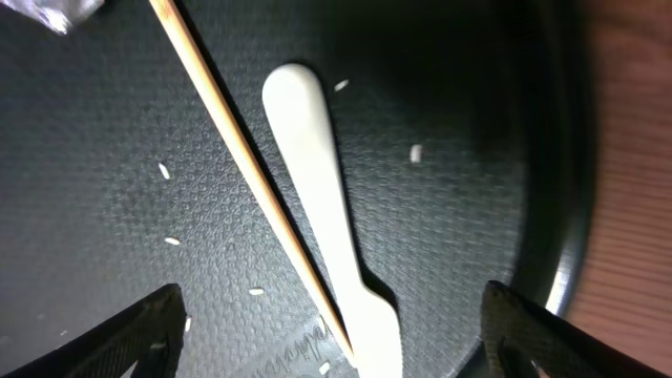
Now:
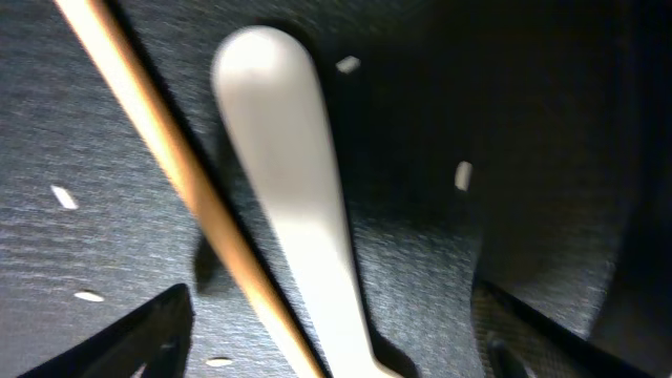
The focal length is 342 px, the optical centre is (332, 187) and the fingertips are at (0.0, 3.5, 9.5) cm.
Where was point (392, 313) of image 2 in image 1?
[376, 252]
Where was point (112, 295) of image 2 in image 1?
[187, 240]
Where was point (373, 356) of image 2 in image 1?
[362, 282]
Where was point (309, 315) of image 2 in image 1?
[319, 255]
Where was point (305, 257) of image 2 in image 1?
[316, 211]
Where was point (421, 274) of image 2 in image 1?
[394, 222]
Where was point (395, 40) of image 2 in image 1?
[368, 69]
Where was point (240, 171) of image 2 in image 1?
[275, 152]
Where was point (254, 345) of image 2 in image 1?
[281, 279]
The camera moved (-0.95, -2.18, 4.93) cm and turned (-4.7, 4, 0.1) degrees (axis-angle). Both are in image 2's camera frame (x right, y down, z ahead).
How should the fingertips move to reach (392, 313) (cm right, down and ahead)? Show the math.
In image 1: (376, 252)
Lens distortion: small
Corrected for the turn = (376, 252) rotated by (4.7, -4, -0.1) degrees = (352, 223)
Disparity in y = 223 − 313 = -90 px
Pixels from centre = 223 − 187 = 36 px
Depth = (focal length × move down − pixels from centre × move ahead) / disparity = (342 × (-2.18) − 36 × 4.93) / (-90) = (-745.56 − 177.48) / (-90) = -923.04 / (-90) = 10.3 cm
Right of the camera = (x − centre x) × depth / focal length = (392 − 332) × 10.3 / 342 = 1.8 cm
Down from the camera = (y − centre y) × depth / focal length = (313 − 187) × 10.3 / 342 = 3.8 cm
Offset = (right, down, depth) − fingertips = (1.8, 3.8, 10.3) − (0.0, 3.5, 9.5) = (1.8, 0.3, 0.8) cm
Is that point where the fingertips would close? maybe
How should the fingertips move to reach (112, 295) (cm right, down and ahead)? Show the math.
In image 1: (187, 240)
Lens distortion: small
Corrected for the turn = (187, 240) rotated by (4.7, -4, -0.1) degrees = (160, 213)
Disparity in y = 213 − 295 = -82 px
Pixels from centre = 213 − 187 = 26 px
Depth = (focal length × move down − pixels from centre × move ahead) / disparity = (342 × (-2.18) − 26 × 4.93) / (-82) = (-745.56 − 128.18) / (-82) = -873.74 / (-82) = 10.7 cm
Right of the camera = (x − centre x) × depth / focal length = (112 − 332) × 10.7 / 342 = -6.9 cm
Down from the camera = (y − centre y) × depth / focal length = (295 − 187) × 10.7 / 342 = 3.4 cm
Offset = (right, down, depth) − fingertips = (-6.9, 3.4, 10.7) − (0.0, 3.5, 9.5) = (-6.9, -0.1, 1.2) cm
Is that point where the fingertips would close? no
